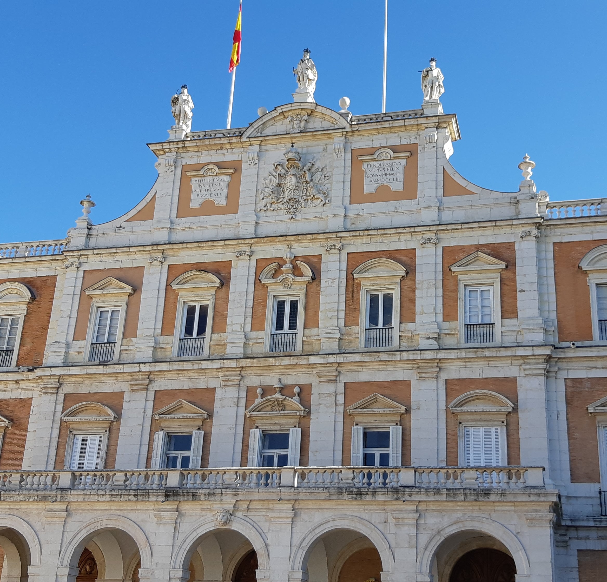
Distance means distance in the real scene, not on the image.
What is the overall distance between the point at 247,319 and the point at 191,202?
5.58 m

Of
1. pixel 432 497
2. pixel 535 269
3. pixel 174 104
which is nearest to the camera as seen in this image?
pixel 432 497

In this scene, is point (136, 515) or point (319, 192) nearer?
point (136, 515)

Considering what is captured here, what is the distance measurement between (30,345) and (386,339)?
13.8m

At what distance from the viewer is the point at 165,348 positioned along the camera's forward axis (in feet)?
104

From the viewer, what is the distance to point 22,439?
106ft

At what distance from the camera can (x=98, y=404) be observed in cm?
3144

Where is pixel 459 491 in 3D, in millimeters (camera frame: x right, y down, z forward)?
(4132, 5324, 23578)

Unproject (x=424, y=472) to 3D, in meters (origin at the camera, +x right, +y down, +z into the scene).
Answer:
(3.32, 4.99, 24.47)

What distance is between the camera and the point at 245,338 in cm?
3109

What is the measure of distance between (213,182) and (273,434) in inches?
401

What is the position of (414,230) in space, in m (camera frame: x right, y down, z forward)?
(3.84, -2.08, 30.77)

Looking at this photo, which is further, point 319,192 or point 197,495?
point 319,192

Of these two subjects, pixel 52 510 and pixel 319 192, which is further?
pixel 319 192

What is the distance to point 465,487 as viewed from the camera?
2366 centimetres

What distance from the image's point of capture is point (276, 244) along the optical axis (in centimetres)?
3216

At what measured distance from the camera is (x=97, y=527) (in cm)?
2634

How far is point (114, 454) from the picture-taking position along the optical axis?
3073cm

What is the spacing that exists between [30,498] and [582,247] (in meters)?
19.4

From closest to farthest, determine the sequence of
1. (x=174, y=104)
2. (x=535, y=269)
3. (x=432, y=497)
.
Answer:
1. (x=432, y=497)
2. (x=535, y=269)
3. (x=174, y=104)

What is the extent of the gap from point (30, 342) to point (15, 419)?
2.99 m

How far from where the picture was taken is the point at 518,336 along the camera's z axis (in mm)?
28594

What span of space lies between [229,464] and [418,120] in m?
14.0
